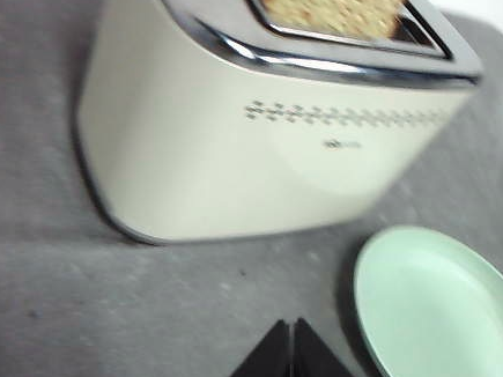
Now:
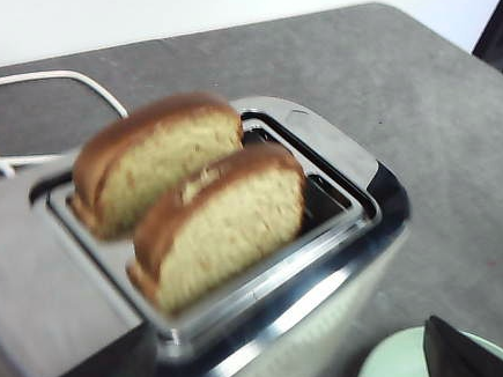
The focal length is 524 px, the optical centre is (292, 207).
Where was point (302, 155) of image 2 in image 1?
[401, 3]
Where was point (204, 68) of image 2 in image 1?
hidden
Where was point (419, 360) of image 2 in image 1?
[429, 259]
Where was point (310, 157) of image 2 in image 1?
[407, 10]
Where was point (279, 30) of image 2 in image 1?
hidden
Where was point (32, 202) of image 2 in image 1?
out of view
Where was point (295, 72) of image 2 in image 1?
hidden
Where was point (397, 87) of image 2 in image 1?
[482, 84]
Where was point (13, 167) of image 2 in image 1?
out of view
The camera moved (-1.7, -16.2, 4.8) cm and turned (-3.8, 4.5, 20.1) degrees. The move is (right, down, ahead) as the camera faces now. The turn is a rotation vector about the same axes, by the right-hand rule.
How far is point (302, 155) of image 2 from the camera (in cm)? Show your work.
Same point in image 1: (401, 3)
Lens distortion: small
Corrected for the turn = (401, 3) rotated by (3.8, -4.5, -20.1) degrees = (278, -54)
Disparity in y = -54 − 155 = -209 px
Pixels from centre = -54 − 207 = -261 px
Depth = (focal length × move down − pixels from centre × move ahead) ÷ disparity = (524 × (-16.2) − (-261) × 4.8) ÷ (-209) = (-8488.8 − (-1252.8)) ÷ (-209) = -7236 ÷ (-209) = 34.6 cm
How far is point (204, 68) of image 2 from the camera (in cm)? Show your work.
Same point in image 1: hidden, so can't triangulate
Depth ≈ 74.4 cm
